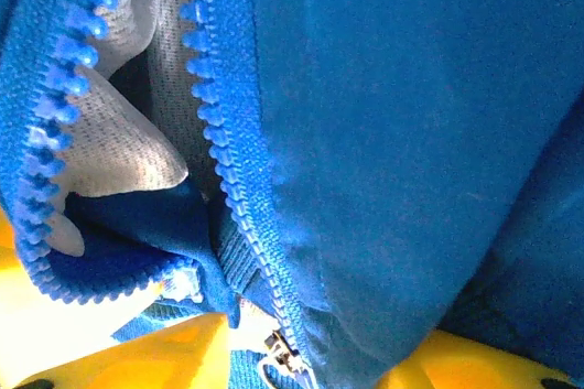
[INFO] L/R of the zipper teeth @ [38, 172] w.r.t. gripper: left
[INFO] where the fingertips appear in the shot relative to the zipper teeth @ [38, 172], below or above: below
